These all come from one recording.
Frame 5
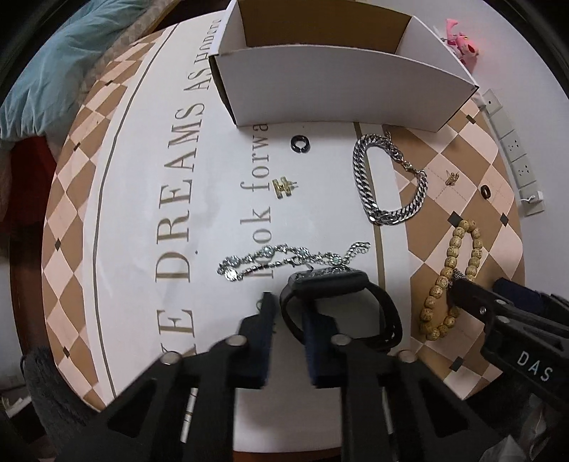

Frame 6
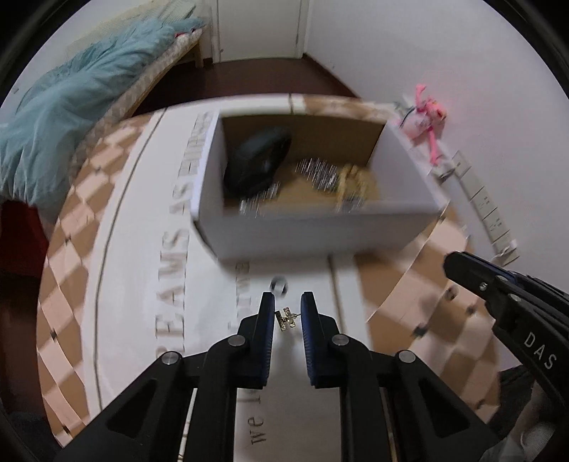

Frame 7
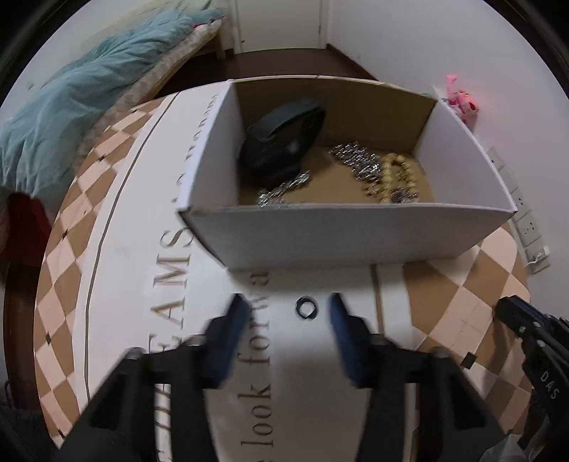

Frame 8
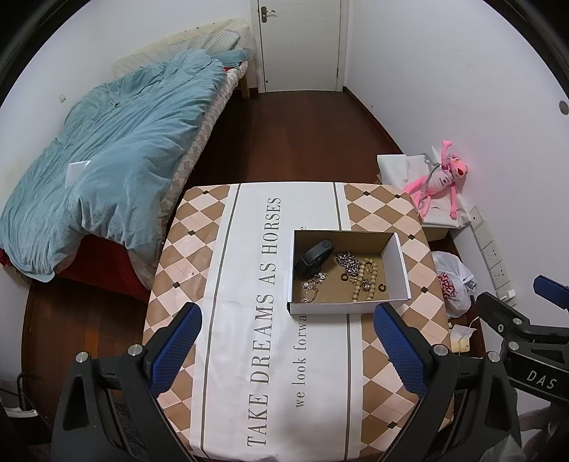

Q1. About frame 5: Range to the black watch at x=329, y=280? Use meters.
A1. 0.103 meters from the camera.

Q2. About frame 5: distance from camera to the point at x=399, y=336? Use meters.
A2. It's about 0.114 meters away.

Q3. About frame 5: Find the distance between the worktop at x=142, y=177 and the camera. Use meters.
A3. Looks like 0.143 meters.

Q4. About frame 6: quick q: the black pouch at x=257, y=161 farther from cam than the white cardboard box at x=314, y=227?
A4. yes

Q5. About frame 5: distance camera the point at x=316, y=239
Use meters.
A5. That's 0.134 meters.

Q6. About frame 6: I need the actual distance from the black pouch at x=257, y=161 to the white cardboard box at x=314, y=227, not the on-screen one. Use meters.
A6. Looks like 0.084 meters.

